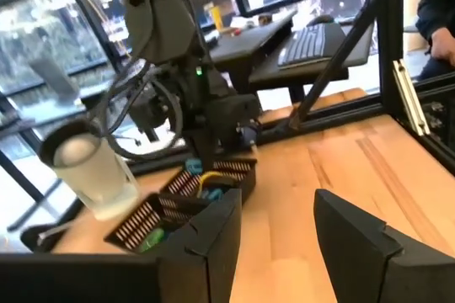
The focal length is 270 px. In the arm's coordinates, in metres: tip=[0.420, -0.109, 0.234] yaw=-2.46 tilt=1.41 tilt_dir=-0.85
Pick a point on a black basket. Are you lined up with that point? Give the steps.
Black basket: pixel (169, 206)
Where the gripper would land, going straight down: below the picture
Offset right in the picture ≈ -0.215 m
Offset up in the picture ≈ 0.290 m
Picture right, in the arm's axes = (cos(yaw), sin(yaw)) = (cos(-2.46), sin(-2.46)) = (-0.777, -0.630)
Picture up, in the arm's axes = (-sin(yaw), cos(yaw)) = (0.630, -0.777)
Move = offset right × picture right + offset up × picture up = -0.215 × (-0.777, -0.630) + 0.290 × (0.630, -0.777) = (0.350, -0.090) m
Goal = tip + move = (0.420, -0.109) + (0.350, -0.090) = (0.770, -0.199) m
Distance to move = √(0.350² + (-0.090)²) = 0.361 m
Lined up (within 0.02 m)? 0.361 ≥ 0.02, so no
